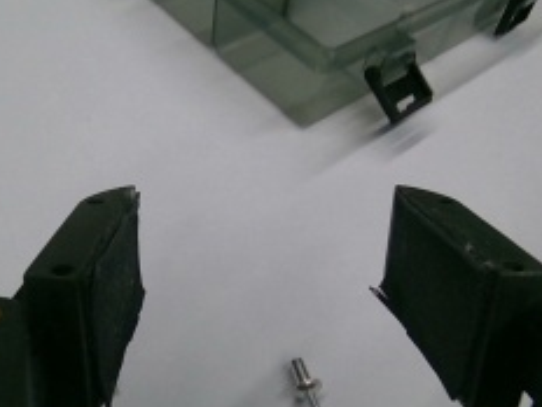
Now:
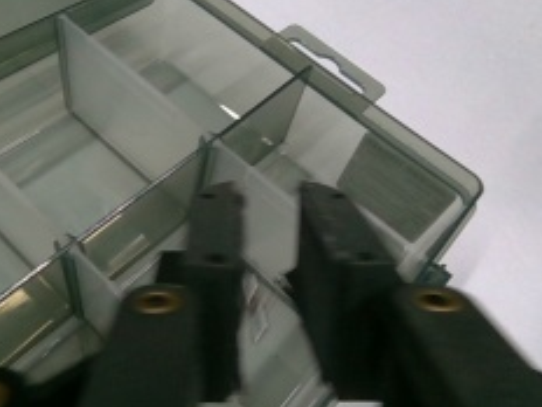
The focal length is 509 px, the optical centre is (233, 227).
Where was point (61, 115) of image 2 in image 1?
out of view
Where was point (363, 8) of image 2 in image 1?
out of view
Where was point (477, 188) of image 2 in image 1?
out of view
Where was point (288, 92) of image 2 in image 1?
out of view
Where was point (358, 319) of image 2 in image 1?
on the gripper
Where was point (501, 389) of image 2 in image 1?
on the gripper
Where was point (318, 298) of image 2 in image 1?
on the gripper
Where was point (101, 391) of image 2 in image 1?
on the gripper
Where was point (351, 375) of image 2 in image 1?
on the gripper
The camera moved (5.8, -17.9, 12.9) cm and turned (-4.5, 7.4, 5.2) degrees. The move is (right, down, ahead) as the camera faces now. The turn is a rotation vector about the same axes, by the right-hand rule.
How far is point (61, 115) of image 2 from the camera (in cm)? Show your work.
Match in image 1: out of view, so can't triangulate
Depth ≈ 18.5 cm
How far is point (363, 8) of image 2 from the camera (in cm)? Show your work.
Match in image 1: out of view, so can't triangulate
Depth ≈ 26.0 cm
